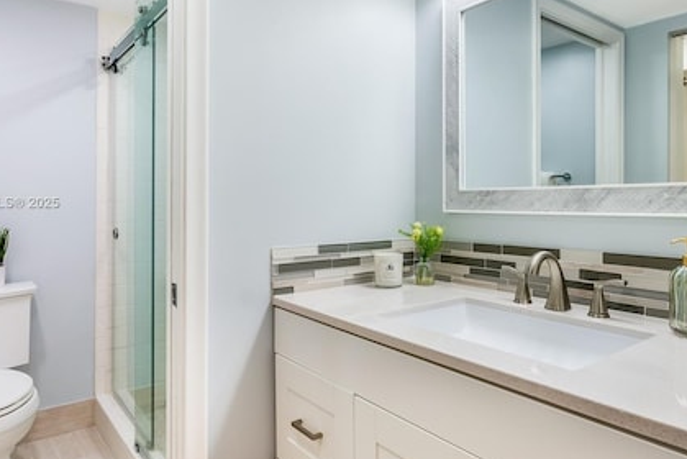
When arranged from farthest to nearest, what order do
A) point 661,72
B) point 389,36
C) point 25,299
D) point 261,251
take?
point 25,299
point 389,36
point 261,251
point 661,72

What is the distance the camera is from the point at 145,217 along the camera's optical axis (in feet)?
6.71

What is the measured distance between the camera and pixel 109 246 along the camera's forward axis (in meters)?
2.53

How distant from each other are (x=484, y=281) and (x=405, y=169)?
0.48m

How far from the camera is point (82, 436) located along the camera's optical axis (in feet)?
8.00

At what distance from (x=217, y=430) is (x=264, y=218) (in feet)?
1.90

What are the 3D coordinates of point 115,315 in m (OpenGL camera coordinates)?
(-1.13, -0.42, -2.52)

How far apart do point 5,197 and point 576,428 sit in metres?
2.48

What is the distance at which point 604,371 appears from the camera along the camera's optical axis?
29.8 inches

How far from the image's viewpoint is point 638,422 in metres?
0.61

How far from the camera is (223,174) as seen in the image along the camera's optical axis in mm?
1315

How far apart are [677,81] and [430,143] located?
778mm

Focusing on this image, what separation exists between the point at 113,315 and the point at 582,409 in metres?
2.40

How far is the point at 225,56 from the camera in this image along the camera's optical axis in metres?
1.30

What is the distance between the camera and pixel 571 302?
1.24 m

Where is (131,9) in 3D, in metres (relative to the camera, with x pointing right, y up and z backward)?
(-1.05, 1.10, -2.42)

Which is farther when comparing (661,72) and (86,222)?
(86,222)

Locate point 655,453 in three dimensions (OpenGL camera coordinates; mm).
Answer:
(395, -282, -600)

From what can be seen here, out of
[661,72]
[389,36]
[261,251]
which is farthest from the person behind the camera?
[389,36]

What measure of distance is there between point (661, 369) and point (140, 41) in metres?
2.11

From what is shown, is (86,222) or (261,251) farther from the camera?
(86,222)

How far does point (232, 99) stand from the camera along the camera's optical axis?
1.32 meters

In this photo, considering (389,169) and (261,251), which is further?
(389,169)
